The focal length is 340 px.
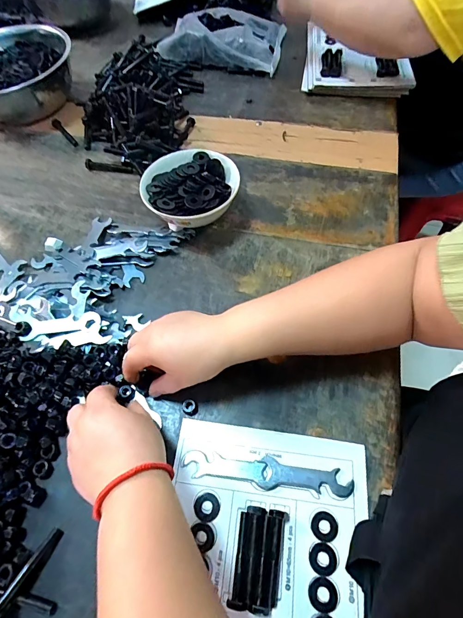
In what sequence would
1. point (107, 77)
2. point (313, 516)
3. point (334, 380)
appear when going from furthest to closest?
point (107, 77) → point (334, 380) → point (313, 516)

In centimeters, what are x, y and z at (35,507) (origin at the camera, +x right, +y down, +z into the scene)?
(-19.7, 19.9, 34.1)

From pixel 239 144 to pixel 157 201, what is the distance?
0.798 feet

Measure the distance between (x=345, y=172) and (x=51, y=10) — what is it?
855 millimetres

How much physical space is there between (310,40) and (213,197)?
23.69 inches

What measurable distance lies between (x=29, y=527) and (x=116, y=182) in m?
0.494

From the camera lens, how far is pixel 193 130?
0.650 meters

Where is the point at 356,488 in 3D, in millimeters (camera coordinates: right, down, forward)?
(121, 174, 330)

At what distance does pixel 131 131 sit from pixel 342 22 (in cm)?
40.4

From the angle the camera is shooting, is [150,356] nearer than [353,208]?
Yes

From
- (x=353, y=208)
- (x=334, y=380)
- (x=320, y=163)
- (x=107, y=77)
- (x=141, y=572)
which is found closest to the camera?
(x=141, y=572)

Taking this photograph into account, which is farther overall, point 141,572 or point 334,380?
point 334,380

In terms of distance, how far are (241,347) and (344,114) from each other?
55.7 cm

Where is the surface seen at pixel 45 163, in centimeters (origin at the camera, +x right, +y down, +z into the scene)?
(-33.4, -26.2, 61.0)

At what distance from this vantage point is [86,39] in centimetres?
89.5

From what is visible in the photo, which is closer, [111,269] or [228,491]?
[228,491]

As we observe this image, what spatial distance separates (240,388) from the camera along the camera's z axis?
1.296 feet

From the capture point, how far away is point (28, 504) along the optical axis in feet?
1.110

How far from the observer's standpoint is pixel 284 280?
46.1 centimetres

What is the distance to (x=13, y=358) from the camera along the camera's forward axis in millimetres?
367

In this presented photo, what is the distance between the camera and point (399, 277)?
1.037 ft

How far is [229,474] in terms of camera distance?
34.4 centimetres

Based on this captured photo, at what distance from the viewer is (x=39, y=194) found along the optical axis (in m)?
0.567
